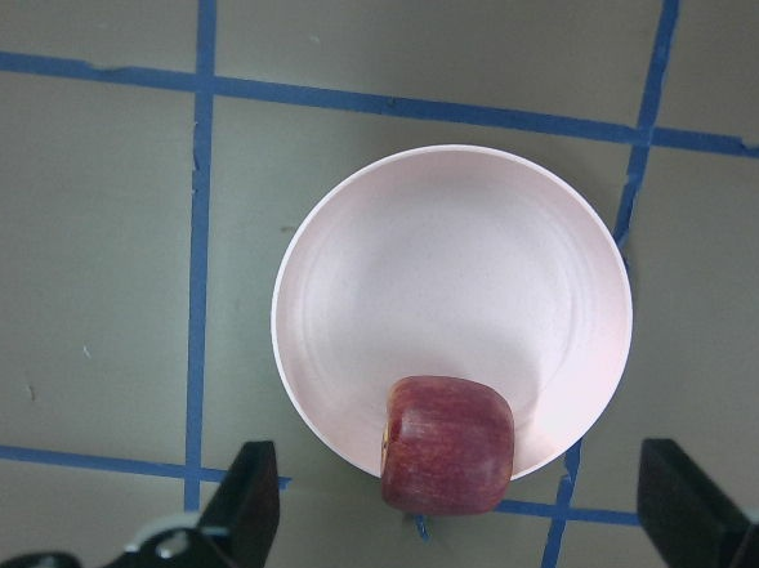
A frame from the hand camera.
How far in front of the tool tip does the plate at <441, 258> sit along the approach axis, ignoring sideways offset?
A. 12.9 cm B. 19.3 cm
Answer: B
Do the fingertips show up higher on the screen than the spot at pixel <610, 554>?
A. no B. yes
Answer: B
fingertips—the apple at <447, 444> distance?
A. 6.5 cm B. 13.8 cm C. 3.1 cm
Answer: B
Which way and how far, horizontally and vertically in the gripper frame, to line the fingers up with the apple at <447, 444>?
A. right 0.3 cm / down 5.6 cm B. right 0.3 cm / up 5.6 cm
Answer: A
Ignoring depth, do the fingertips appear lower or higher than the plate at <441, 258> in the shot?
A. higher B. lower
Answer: B
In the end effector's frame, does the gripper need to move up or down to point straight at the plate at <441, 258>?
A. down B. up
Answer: B
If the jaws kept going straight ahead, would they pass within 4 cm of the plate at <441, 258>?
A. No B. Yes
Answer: B
